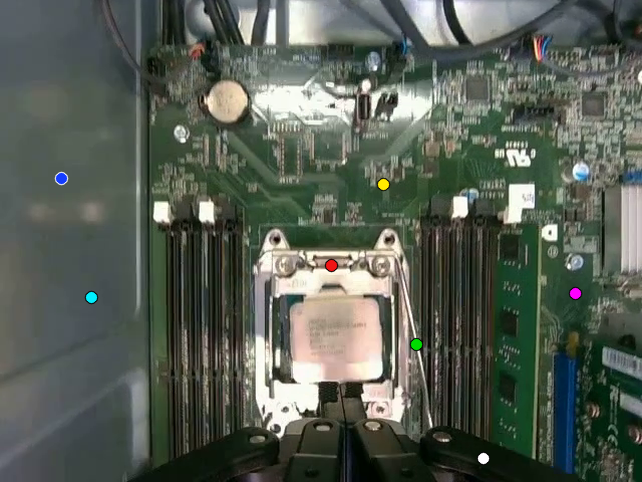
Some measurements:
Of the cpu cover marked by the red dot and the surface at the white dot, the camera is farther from the cpu cover marked by the red dot.
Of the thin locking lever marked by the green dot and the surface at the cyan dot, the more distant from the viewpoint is the thin locking lever marked by the green dot.
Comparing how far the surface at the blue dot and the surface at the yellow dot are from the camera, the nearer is the surface at the blue dot.
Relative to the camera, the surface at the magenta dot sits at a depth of 19.7 centimetres.
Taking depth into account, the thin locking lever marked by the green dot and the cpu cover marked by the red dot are 5.7 centimetres apart.
